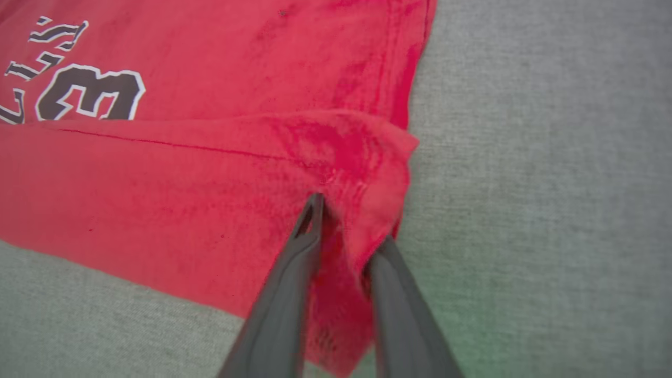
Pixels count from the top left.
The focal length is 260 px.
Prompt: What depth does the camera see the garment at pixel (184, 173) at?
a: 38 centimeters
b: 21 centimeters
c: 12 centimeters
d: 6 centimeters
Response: c

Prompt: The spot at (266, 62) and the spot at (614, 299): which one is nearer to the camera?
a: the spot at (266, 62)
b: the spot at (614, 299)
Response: b

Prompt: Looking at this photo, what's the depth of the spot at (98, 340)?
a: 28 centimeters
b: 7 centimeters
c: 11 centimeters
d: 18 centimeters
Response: c

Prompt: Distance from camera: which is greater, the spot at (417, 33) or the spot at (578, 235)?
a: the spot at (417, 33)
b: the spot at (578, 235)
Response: a

